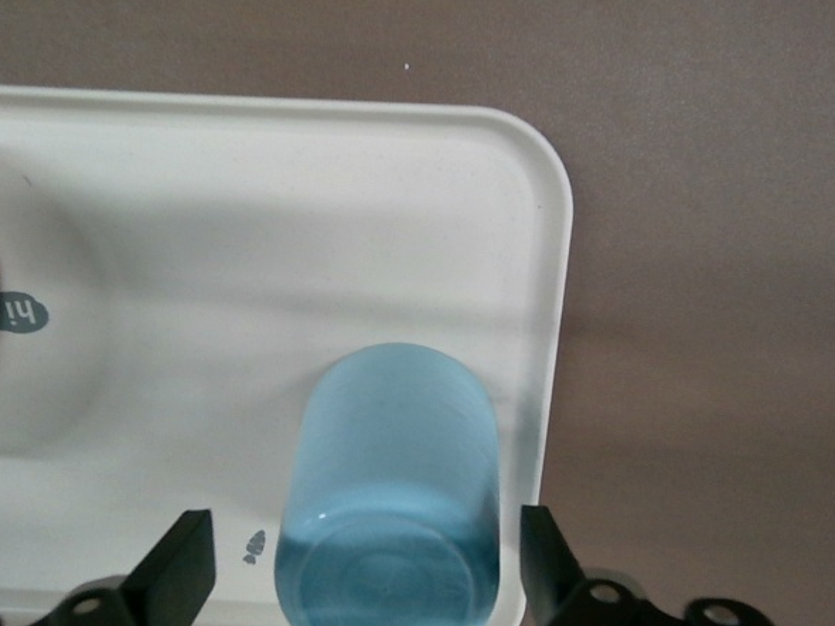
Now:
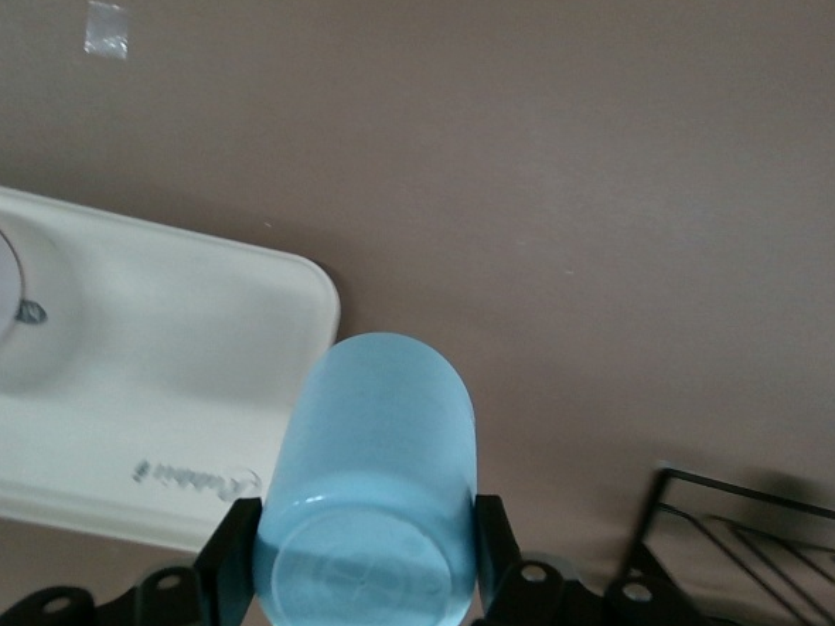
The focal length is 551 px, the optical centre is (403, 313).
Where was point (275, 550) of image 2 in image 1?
moved
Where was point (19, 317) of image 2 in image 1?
[0, 324]
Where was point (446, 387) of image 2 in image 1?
moved
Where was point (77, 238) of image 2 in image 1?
[65, 159]
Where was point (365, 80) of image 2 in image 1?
out of view
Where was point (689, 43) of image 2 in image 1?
out of view
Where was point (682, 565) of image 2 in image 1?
out of view
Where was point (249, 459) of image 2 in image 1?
hidden
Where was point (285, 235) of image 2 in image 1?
[445, 77]
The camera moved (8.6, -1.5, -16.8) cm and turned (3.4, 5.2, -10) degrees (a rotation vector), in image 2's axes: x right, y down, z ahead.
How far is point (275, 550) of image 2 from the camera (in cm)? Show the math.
Match in image 1: it moved, so can't triangulate
Depth by eye ~ 13.5 cm
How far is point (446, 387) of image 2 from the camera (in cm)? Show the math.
Match in image 1: it moved, so can't triangulate
Depth by eye ~ 19.0 cm
